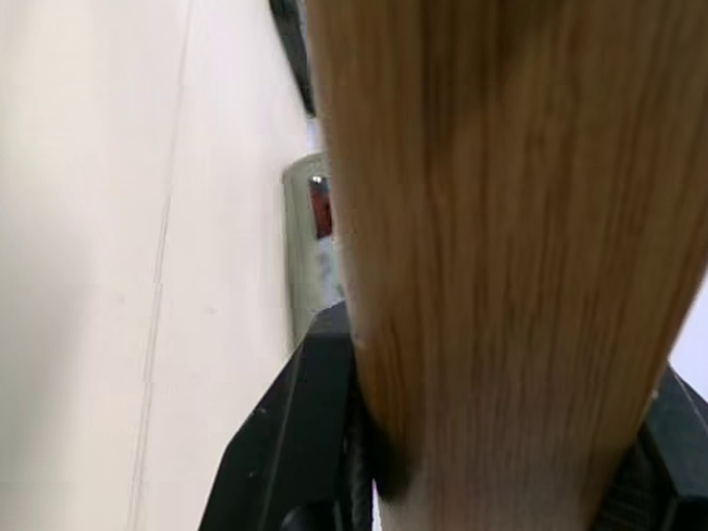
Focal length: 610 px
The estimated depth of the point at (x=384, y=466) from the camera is 7 centimetres.
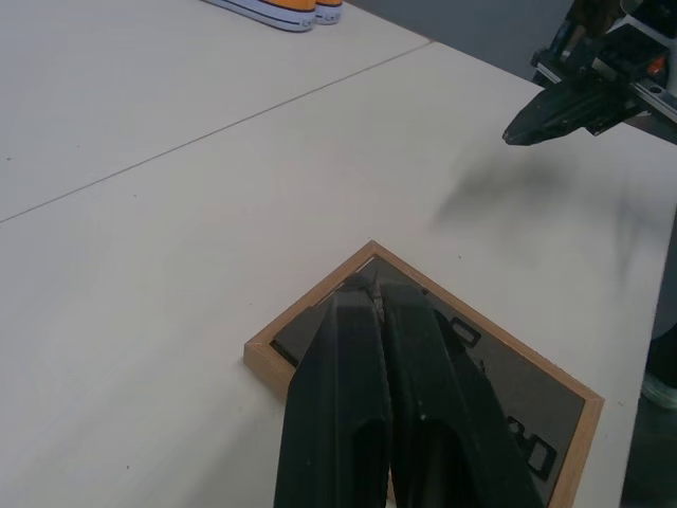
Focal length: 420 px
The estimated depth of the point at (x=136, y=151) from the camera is 30 centimetres.
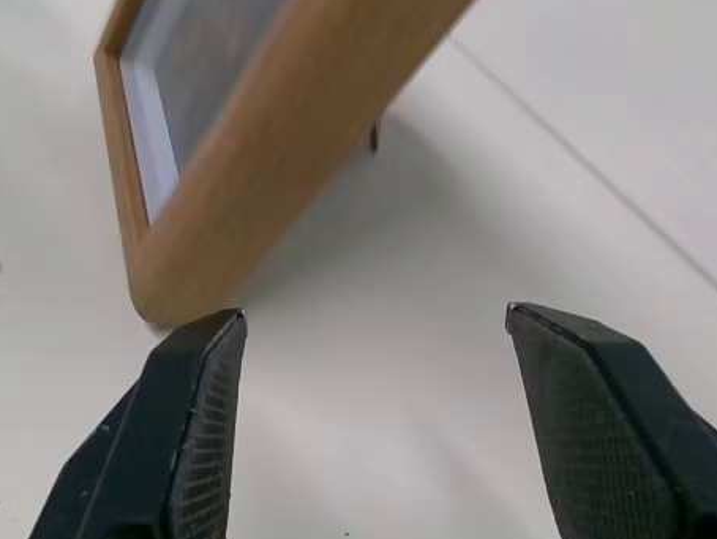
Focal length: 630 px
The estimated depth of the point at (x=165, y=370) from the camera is 7 centimetres.
